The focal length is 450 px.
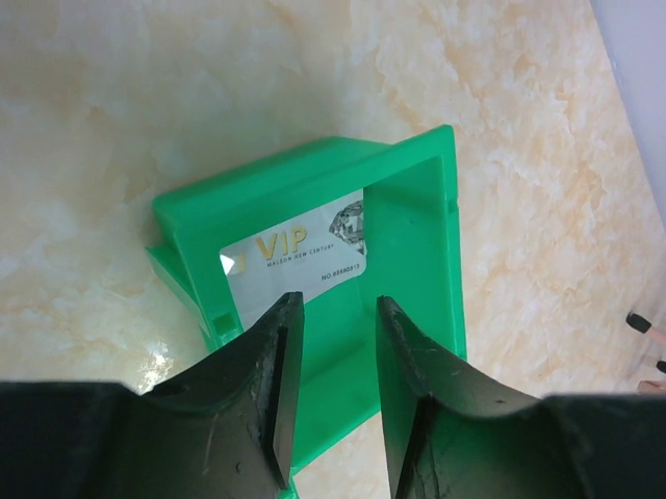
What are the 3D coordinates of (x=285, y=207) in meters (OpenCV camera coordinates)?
(-0.016, -0.014, 0.150)

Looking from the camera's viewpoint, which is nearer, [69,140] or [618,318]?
[69,140]

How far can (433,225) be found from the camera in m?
0.20

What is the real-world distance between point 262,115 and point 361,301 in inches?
5.17

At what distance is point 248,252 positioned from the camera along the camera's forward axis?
0.20 meters

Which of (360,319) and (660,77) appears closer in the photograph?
(360,319)

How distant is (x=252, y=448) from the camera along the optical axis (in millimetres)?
69

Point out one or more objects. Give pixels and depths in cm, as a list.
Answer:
- card [299, 259]: 22.3 cm
- green bin [413, 208]: 21.1 cm

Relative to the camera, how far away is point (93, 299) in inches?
7.75

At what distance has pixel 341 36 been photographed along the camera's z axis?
9.12 inches

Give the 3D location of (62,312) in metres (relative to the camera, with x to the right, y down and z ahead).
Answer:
(-0.115, 0.027, 0.191)

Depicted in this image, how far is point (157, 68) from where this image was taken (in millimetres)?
186

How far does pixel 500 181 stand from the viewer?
34.8 cm

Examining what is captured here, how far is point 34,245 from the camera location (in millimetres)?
178

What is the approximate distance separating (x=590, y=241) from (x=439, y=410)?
1.614 ft

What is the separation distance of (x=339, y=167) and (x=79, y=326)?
0.14 metres

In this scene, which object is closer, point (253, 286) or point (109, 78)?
point (109, 78)

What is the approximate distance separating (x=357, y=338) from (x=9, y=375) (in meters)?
0.19
